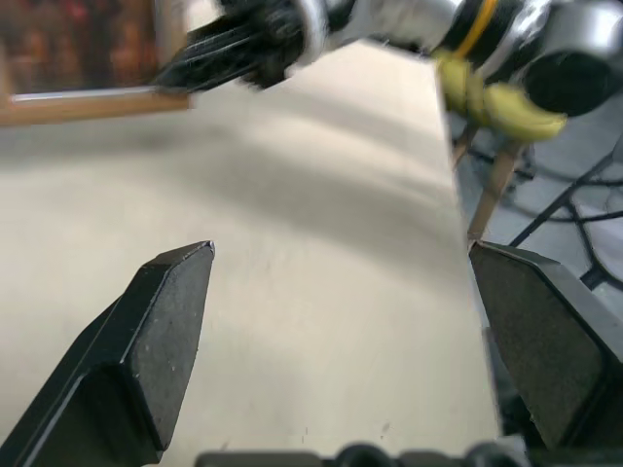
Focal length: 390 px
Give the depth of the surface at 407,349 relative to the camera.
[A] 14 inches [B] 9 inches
[B]

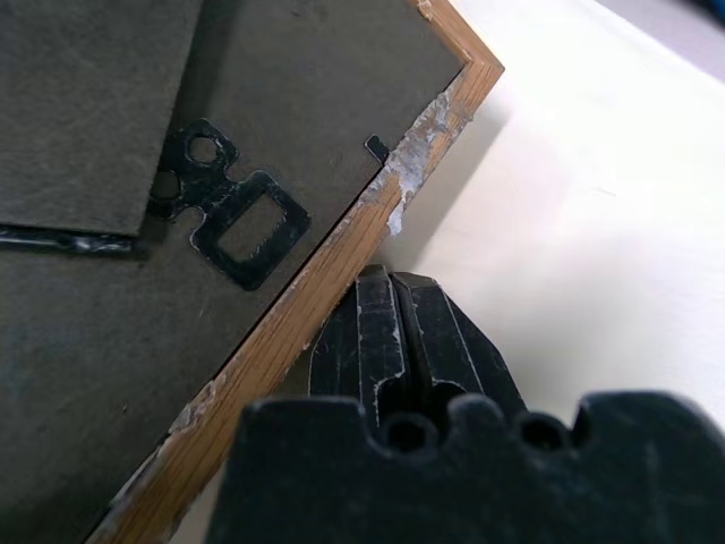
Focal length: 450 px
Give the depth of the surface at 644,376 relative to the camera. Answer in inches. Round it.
5 inches

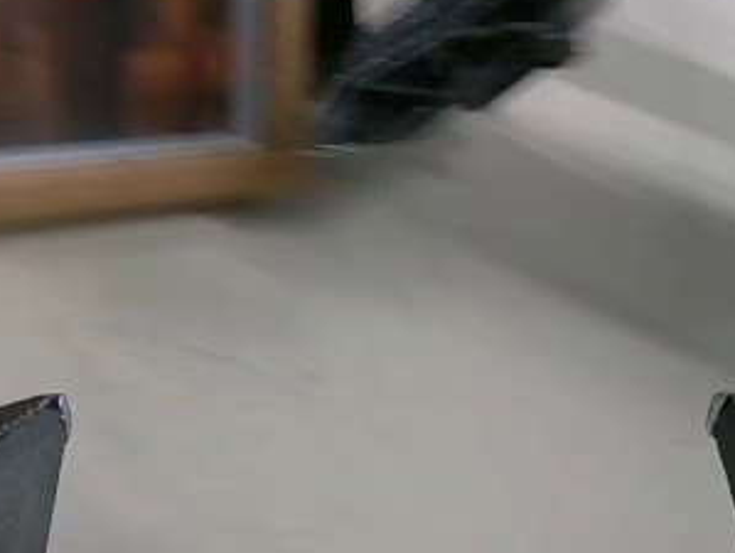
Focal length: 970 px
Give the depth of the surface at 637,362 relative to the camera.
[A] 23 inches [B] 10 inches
[B]

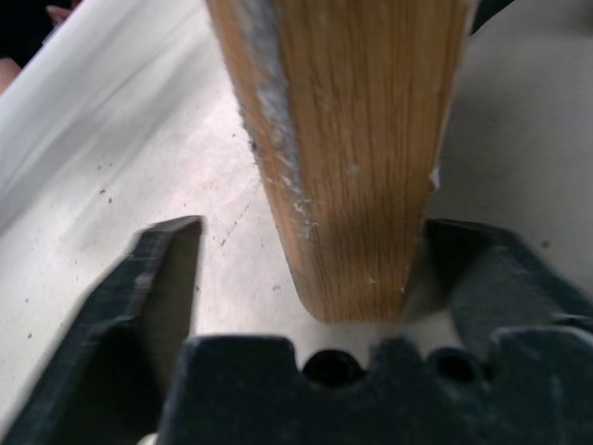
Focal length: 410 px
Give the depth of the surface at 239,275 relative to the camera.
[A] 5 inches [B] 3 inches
[A]

